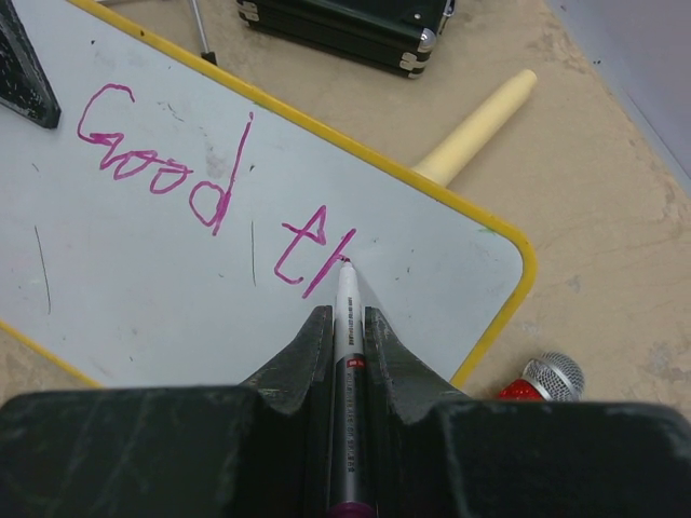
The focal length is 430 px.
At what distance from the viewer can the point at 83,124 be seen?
0.709 feet

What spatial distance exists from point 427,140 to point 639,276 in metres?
0.265

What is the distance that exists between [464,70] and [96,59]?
0.385 meters

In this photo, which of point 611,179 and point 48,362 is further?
point 611,179

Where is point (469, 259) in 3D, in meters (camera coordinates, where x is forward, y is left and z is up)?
(0.185, -0.050, 0.003)

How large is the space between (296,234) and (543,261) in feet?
1.048

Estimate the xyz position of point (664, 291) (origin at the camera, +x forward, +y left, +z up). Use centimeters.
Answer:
(44.0, -32.5, -2.8)

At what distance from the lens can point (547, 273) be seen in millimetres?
430

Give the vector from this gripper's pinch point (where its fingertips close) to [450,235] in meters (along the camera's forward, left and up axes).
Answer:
(0.035, -0.043, 0.031)

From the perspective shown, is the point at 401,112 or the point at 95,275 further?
the point at 401,112

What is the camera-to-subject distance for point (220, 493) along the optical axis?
1.14 inches

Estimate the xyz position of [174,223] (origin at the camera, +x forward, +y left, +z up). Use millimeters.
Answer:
(217, 92, 21)

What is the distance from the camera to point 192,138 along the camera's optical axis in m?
0.203

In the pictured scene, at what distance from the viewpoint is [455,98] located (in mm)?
464

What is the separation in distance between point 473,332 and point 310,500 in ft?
0.466

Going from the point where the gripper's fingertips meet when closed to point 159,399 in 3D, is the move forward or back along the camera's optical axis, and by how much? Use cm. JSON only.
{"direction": "back", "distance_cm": 11.6}

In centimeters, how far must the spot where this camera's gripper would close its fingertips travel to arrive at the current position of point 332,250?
5.7

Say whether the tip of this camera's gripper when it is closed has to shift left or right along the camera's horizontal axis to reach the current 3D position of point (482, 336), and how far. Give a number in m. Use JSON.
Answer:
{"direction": "right", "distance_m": 0.059}

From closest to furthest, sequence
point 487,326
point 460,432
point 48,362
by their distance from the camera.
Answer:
point 460,432 < point 487,326 < point 48,362

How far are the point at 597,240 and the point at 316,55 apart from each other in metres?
0.359

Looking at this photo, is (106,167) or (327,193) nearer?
(327,193)

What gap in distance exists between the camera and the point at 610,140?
0.474m

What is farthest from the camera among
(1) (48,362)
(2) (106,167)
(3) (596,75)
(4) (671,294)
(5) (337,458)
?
(3) (596,75)

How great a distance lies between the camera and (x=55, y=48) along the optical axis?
0.209 meters

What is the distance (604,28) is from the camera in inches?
19.47

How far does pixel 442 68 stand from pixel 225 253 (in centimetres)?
37.2

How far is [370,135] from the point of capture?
44.3 centimetres
